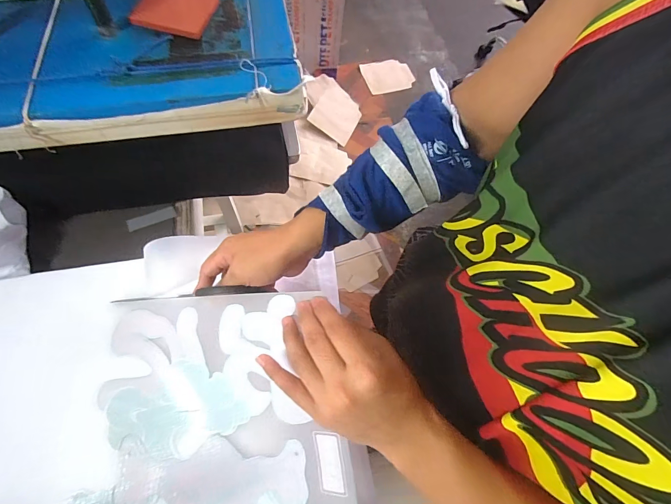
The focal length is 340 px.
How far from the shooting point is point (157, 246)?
1.232ft

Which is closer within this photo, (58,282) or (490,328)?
(490,328)

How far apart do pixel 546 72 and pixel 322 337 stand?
24.3 cm

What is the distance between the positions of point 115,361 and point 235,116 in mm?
324

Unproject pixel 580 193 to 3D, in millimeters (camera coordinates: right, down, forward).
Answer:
(126, -30, 183)

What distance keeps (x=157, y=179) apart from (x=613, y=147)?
0.562 m

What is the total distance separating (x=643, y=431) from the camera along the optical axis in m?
0.163

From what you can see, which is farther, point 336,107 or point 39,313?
point 336,107

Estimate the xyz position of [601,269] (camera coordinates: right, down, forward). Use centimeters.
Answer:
(13.6, 0.9, 18.1)

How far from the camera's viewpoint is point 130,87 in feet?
1.287

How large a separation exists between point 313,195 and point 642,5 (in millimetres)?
1422

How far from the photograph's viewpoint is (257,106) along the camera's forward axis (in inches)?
16.51

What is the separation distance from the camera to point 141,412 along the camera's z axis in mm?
368

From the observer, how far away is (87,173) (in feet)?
1.647

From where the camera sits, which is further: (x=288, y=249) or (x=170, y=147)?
(x=170, y=147)

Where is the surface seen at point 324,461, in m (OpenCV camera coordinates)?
(-0.011, 0.199, 0.328)

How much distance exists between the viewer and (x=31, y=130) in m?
0.384

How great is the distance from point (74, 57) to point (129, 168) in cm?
15.7

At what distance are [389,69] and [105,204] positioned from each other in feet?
6.127

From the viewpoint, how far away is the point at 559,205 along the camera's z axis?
0.638 ft

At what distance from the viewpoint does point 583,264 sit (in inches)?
7.49

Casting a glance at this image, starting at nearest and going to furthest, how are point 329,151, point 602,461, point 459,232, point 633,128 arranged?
point 633,128 < point 602,461 < point 459,232 < point 329,151

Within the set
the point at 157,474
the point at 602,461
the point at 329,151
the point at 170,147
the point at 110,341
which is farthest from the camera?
the point at 329,151
